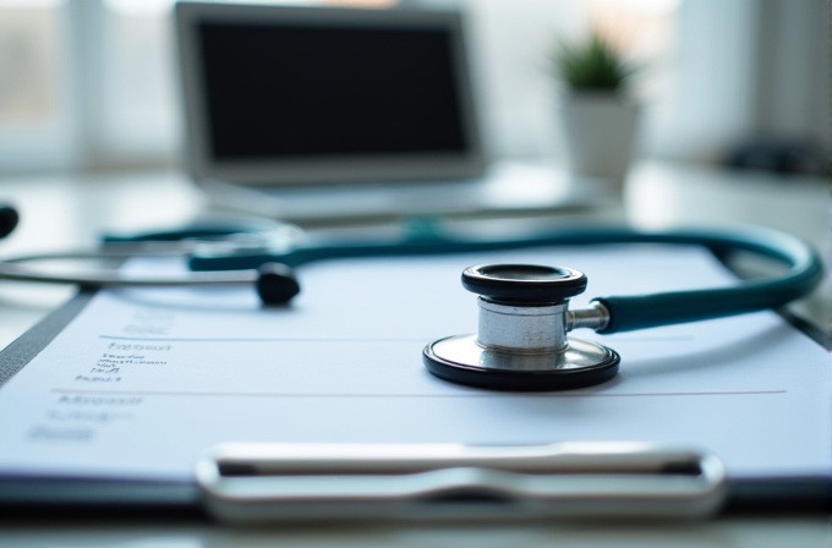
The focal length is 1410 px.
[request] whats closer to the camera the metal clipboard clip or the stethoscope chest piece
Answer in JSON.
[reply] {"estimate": "metal clipboard clip"}
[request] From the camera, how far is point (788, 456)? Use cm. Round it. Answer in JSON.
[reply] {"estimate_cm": 31}
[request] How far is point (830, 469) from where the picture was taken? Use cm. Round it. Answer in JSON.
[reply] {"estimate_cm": 31}
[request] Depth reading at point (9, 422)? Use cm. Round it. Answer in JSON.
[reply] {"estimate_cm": 32}
